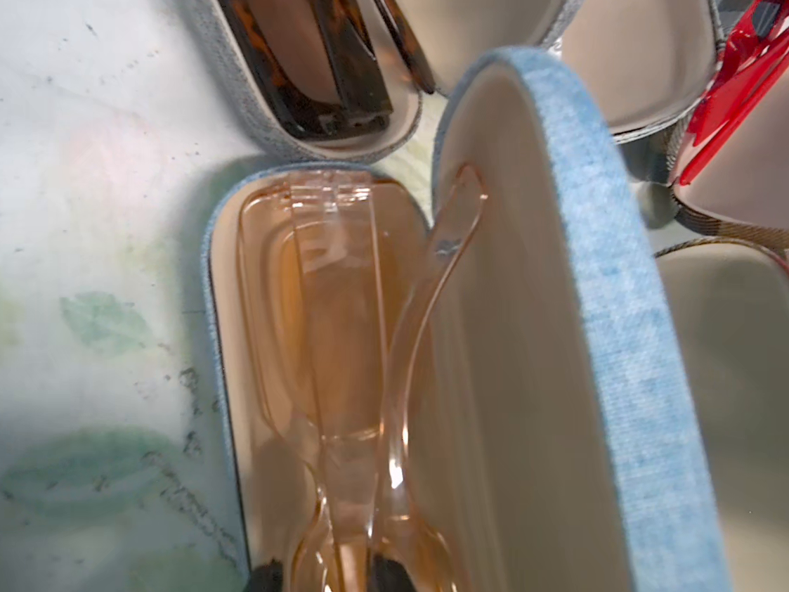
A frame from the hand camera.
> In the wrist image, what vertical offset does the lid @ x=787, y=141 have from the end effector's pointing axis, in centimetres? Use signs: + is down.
-5.2
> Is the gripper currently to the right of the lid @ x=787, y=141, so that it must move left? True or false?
False.
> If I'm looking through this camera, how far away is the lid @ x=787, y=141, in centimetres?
20.5
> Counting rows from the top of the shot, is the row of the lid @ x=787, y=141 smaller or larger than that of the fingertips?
Smaller.
